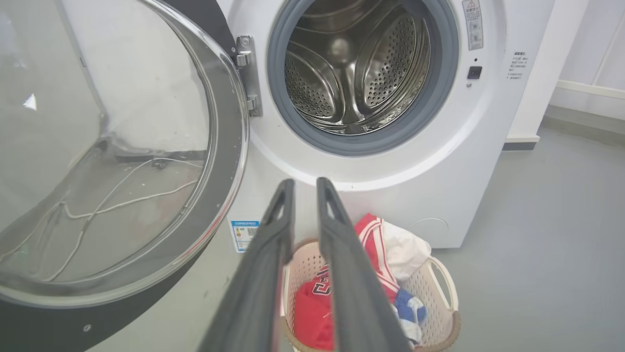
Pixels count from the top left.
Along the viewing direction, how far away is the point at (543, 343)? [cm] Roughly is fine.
Around 50 cm.
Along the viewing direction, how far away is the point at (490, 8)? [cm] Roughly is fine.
Around 39 cm.
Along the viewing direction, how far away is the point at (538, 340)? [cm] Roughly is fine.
Around 50 cm.
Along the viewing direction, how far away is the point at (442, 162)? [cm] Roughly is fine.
Around 53 cm.
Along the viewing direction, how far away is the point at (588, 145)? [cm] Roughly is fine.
Around 119 cm.
